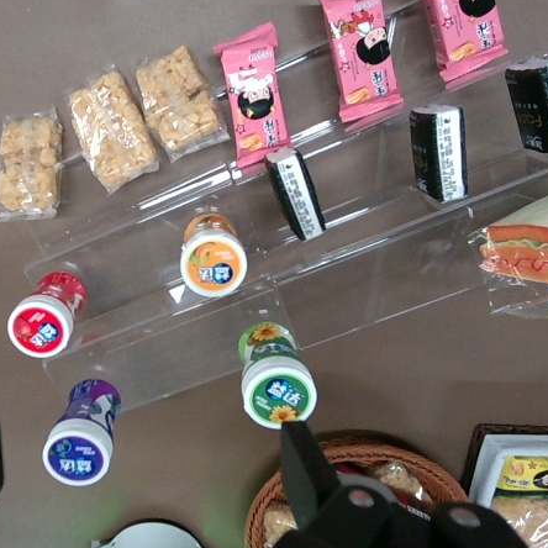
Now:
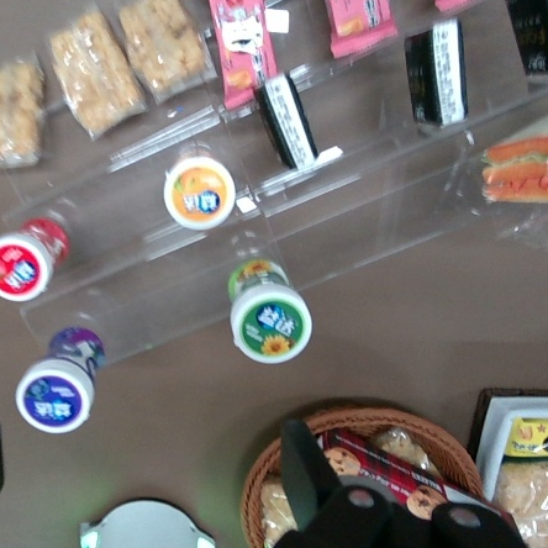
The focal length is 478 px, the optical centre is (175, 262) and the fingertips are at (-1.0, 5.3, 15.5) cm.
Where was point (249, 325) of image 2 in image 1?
[259, 396]
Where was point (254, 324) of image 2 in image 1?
[263, 395]
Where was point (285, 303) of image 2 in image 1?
[293, 377]
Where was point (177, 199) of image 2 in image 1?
[191, 269]
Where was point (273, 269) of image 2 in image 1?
[281, 333]
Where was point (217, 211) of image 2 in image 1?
[230, 281]
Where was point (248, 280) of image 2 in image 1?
[258, 346]
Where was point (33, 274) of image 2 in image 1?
[55, 334]
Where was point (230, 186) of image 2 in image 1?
[242, 258]
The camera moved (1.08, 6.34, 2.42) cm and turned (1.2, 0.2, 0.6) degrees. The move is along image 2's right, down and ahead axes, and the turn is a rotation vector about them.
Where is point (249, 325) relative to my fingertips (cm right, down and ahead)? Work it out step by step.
In image 1: (259, 396)
Lens distortion: small
Corrected for the turn = (259, 396) rotated by (-1.2, -0.2, -0.6) degrees = (259, 406)
Shift in y = 406 - 325 = 81 px
Pixels from centre = 406 - 262 = 144 px
Depth = (focal length * move down - pixels from centre * move ahead) / shift = (478 * 6.34 - 144 * 2.42) / 81 = (3030.52 - 348.48) / 81 = 2682.04 / 81 = 33.1 cm
Right of the camera = (x - centre x) * depth / focal length = (249 - 175) * 33.1 / 478 = 5.1 cm
Down from the camera = (y - centre y) * depth / focal length = (325 - 262) * 33.1 / 478 = 4.4 cm
From the fingertips = (right, down, depth) - fingertips = (5.1, 4.4, 33.1) - (-1.0, 5.3, 15.5) = (6.1, -0.9, 17.6) cm
Would the fingertips close on that exact spot? no
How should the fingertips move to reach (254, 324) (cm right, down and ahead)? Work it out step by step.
In image 1: (263, 395)
Lens distortion: small
Corrected for the turn = (263, 395) rotated by (-1.2, -0.2, -0.6) degrees = (263, 405)
Shift in y = 405 - 324 = 81 px
Pixels from centre = 405 - 262 = 143 px
Depth = (focal length * move down - pixels from centre * move ahead) / shift = (478 * 6.34 - 143 * 2.42) / 81 = (3030.52 - 346.06) / 81 = 2684.46 / 81 = 33.1 cm
Right of the camera = (x - centre x) * depth / focal length = (254 - 175) * 33.1 / 478 = 5.5 cm
Down from the camera = (y - centre y) * depth / focal length = (324 - 262) * 33.1 / 478 = 4.3 cm
From the fingertips = (right, down, depth) - fingertips = (5.5, 4.3, 33.1) - (-1.0, 5.3, 15.5) = (6.5, -1.0, 17.6) cm
Would the fingertips close on that exact spot? no
